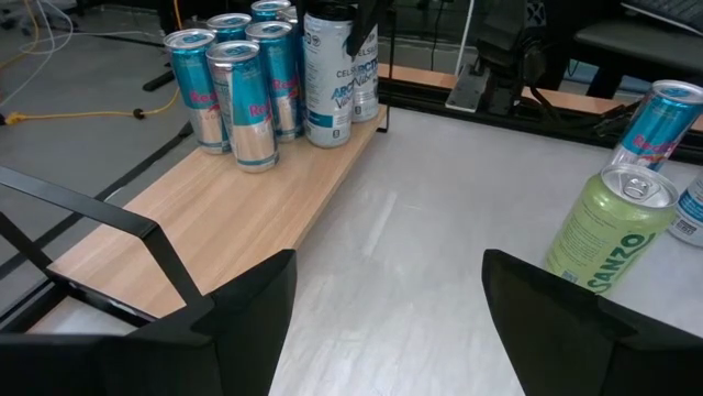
If the white-and-blue can located at column 233, row 55 gets towed away from the middle of the image, which side goes first, left or right?

Left

Which direction, left or right, do you sweep the white-and-blue can located at column 233, row 55 to get it farther from the gripper, as the camera sees it?

Left

